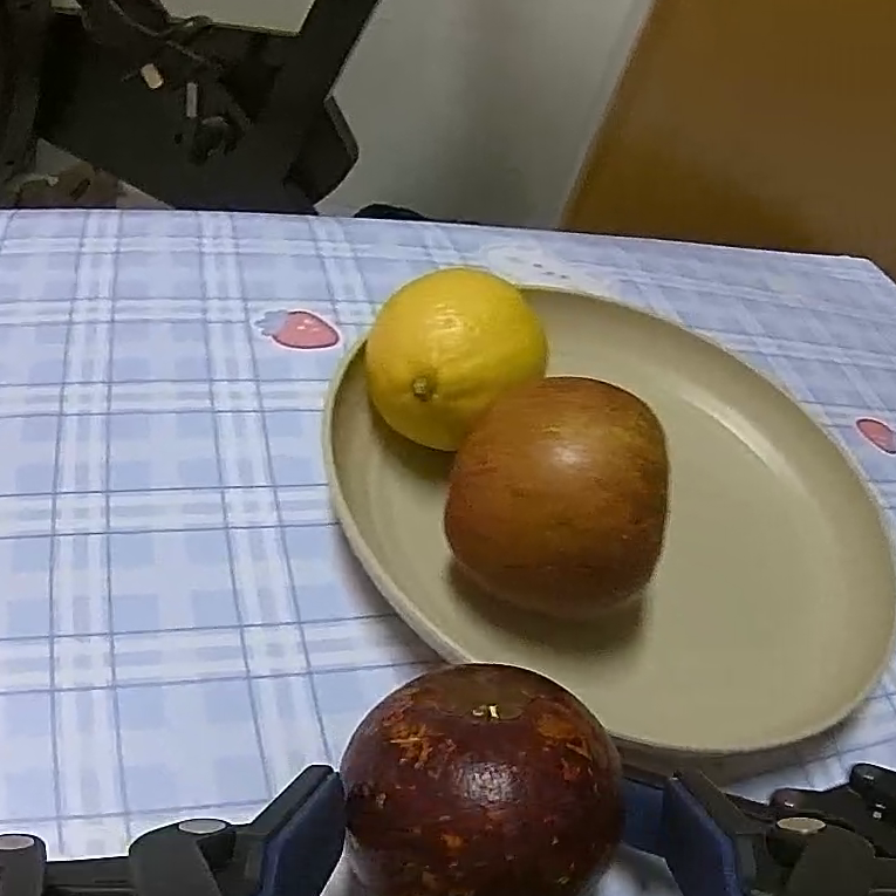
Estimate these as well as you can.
- Which side of the image would the brown-red apple at 556,508 move toward on its way to the beige plate at 765,538, the left or the right?
A) right
B) left
- A)
- Compared to the yellow lemon at 455,356, does the beige plate at 765,538 lie to the left or the right in this wrist-camera image?
A) right
B) left
- A)
- To get the dark purple mangosteen at 484,807 onto the yellow lemon at 455,356, is the required image direction down or up?
A) up
B) down
- A)
- The beige plate at 765,538 stays where it is. Does the dark purple mangosteen at 484,807 need to be moved left or right to reach it?
A) left
B) right
- B)
- i need to know: does the yellow lemon at 455,356 go farther from the camera or closer to the camera when it's moved to the dark purple mangosteen at 484,807?
A) farther
B) closer
- B)
- If the gripper fingers can only open to 3cm, is the brown-red apple at 556,508 too wide to fit between them?
A) No
B) Yes
- B)
- versus the beige plate at 765,538, is the dark purple mangosteen at 484,807 farther or closer in camera depth?
A) closer
B) farther
- A)
